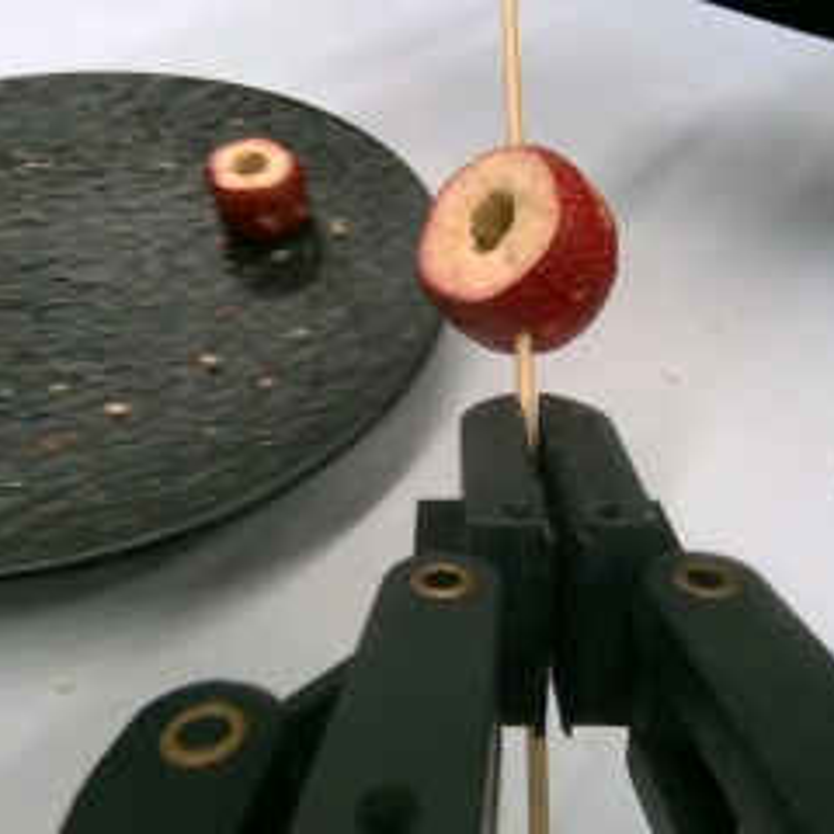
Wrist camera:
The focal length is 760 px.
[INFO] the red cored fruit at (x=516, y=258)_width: 3 centimetres
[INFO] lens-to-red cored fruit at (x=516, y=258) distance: 9 centimetres
